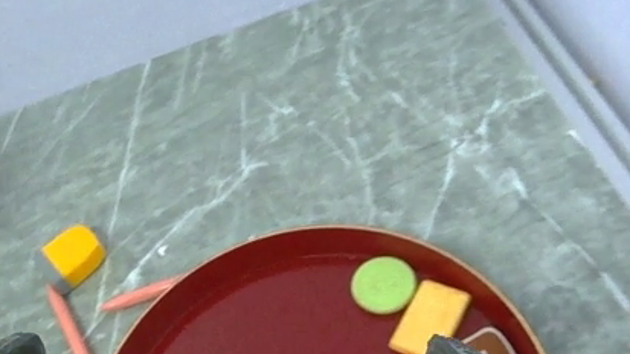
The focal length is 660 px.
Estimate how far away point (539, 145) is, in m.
0.511
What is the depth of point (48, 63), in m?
0.684
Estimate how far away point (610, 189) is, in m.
0.473
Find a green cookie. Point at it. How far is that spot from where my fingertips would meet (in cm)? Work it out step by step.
Where the fingertips would meet: pixel (232, 350), depth: about 14.9 cm
Green cookie: pixel (382, 286), depth: about 46.7 cm
Ahead = object depth - fingertip depth = 46.7 - 14.9 = 31.8 cm
Right of the fingertips: about 9.3 cm
Down from the fingertips: about -0.5 cm
Distance = sqrt(ahead^2 + right^2 + down^2) = sqrt(31.8^2 + 9.3^2 + (-0.5)^2) = 33.1 cm
